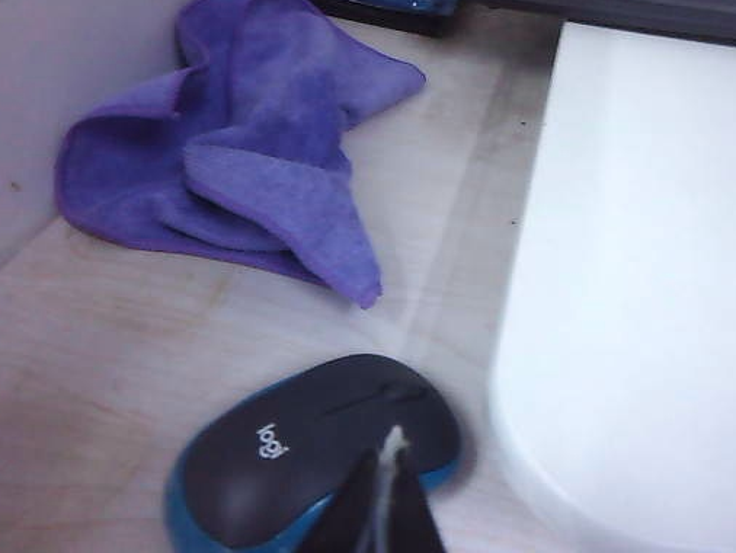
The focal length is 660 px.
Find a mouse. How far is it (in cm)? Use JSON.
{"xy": [313, 453], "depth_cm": 20.4}
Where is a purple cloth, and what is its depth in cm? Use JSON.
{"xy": [240, 153], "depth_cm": 30.8}
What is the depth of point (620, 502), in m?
0.175
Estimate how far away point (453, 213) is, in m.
0.354
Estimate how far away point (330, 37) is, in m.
0.416
